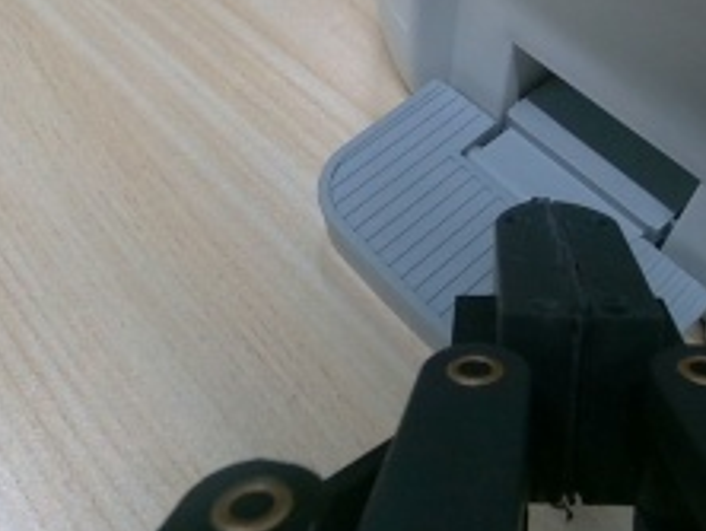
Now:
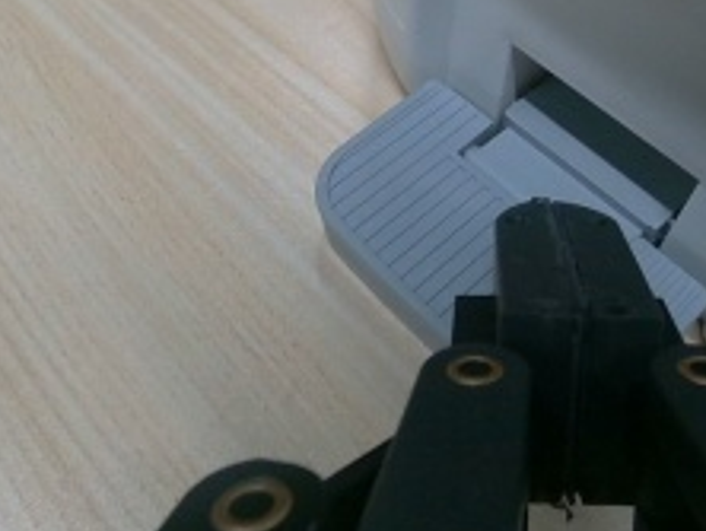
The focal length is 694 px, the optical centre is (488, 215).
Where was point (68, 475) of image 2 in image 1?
[73, 474]
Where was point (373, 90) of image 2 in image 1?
[377, 90]
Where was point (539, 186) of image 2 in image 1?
[540, 185]
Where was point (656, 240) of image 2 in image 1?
[658, 240]
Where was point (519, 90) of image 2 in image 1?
[522, 90]
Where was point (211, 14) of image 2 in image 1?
[216, 15]
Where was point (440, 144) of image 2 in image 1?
[443, 145]
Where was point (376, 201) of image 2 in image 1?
[379, 202]
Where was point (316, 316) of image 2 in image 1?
[319, 316]
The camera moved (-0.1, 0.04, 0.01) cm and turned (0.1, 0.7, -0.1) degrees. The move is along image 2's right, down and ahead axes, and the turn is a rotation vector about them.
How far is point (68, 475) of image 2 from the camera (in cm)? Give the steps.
Same point in image 1: (73, 474)
Lens distortion: small
Without the rotation = (73, 474) rotated by (-0.1, -0.7, 0.1) degrees = (61, 477)
Disparity in x = 61 - 68 = -7 px, too small to triangulate
Depth by eye ≈ 10.0 cm
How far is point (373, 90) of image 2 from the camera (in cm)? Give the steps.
Same point in image 1: (377, 90)
Lens distortion: small
Without the rotation = (377, 90) rotated by (-0.1, -0.7, 0.1) degrees = (369, 91)
Disparity in x = 369 - 373 = -4 px, too small to triangulate
Depth by eye ≈ 15.7 cm
